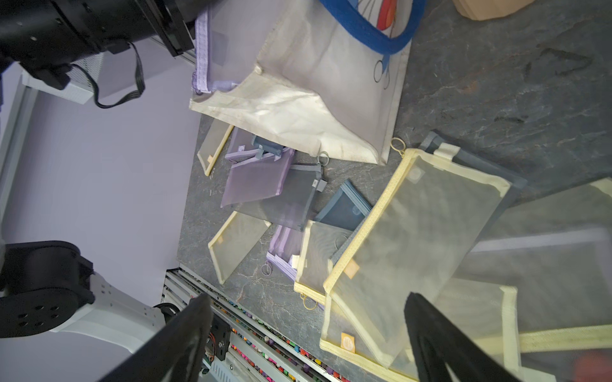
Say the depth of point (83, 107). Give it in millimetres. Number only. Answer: 579
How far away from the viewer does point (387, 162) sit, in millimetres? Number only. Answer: 331
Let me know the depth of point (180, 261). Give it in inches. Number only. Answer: 27.6
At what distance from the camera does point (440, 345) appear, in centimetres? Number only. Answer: 7.1
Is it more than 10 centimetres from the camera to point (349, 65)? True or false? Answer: True.
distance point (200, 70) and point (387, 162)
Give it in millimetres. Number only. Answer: 267
